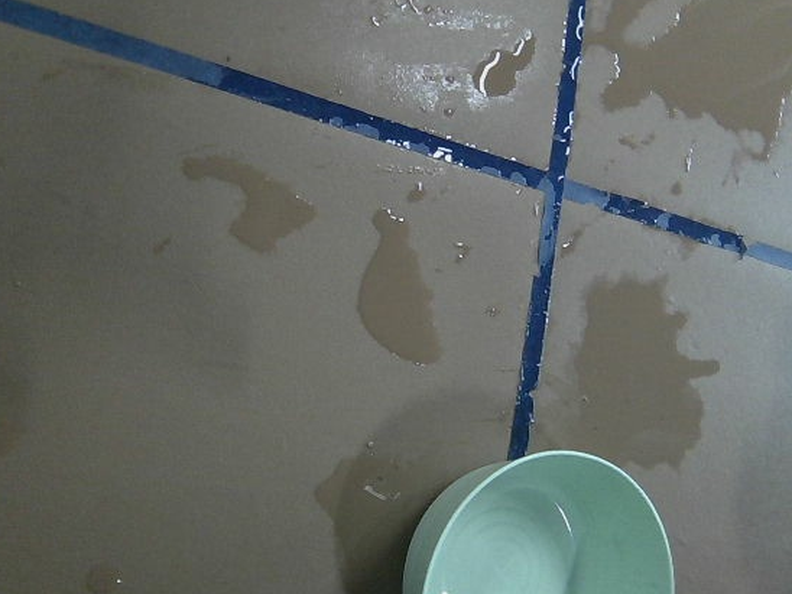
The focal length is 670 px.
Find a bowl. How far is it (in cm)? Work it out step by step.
Position in the image: (539, 567)
Opposite edges: (406, 562), (671, 562)
Span in the image = 671 - 406 = 265 px
Physical span: about 11.6 cm
Distance from the camera = focal length * physical span / span in the image = 670 * 11.6 / 265 = 29.3 cm
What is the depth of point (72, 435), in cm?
24.2
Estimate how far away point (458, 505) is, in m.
0.254
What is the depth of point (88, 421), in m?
0.244
